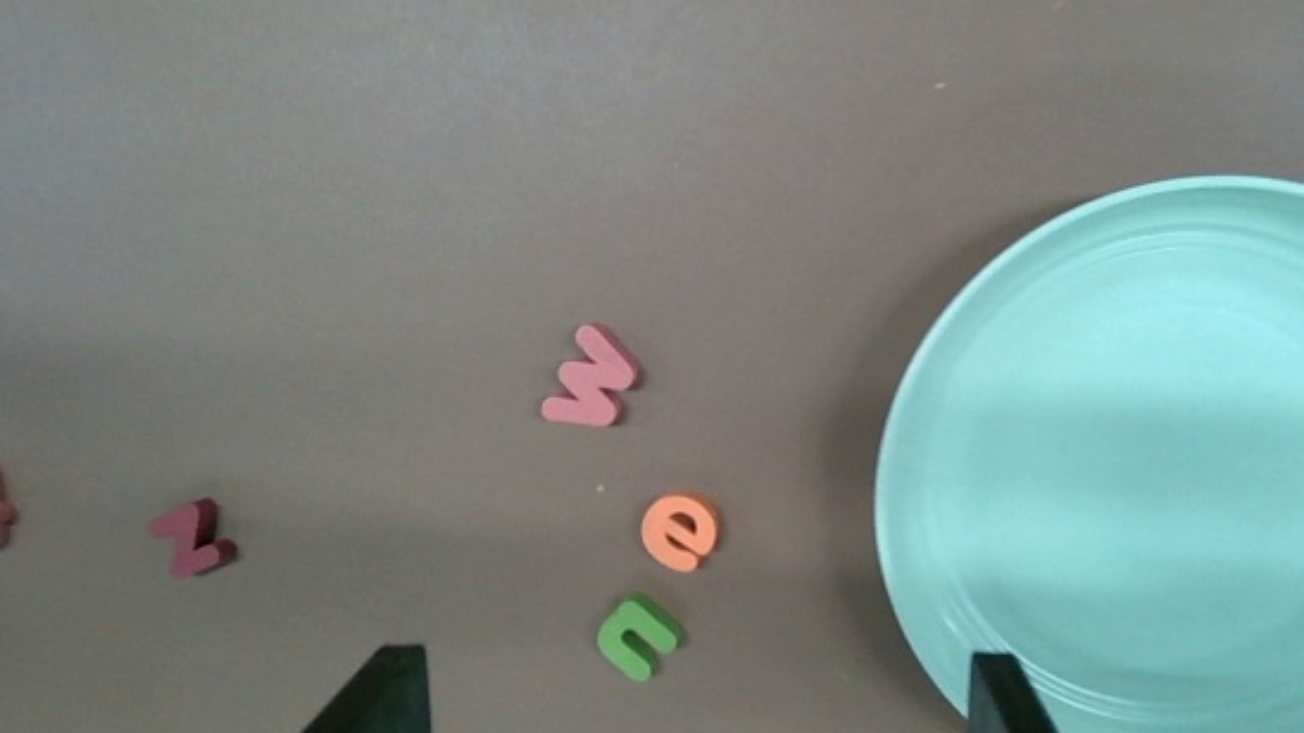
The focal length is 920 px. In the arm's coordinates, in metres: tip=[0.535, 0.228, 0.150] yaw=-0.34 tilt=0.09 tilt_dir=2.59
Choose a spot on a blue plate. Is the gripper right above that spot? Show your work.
Blue plate: at (1202, 455)
Going straight down, the gripper lands at: (772, 470)
Error right in the picture ~ 0.141 m
Error up in the picture ~ 0.007 m
Picture right, in the arm's axes = (cos(yaw), sin(yaw)) = (cos(-0.34), sin(-0.34)) = (0.943, -0.333)
Picture up, in the arm's axes = (-sin(yaw), cos(yaw)) = (0.333, 0.943)
Move = error right * picture right + error up * picture up = 0.141 * (0.943, -0.333) + 0.007 * (0.333, 0.943) = (0.135, -0.040) m
New position = tip + move = (0.535, 0.228) + (0.135, -0.040) = (0.670, 0.188) m
Distance to move = sqrt(0.135**2 + (-0.040)**2) = 0.141 m
Lined up (within 0.02 m)? 0.141 >= 0.02, so no
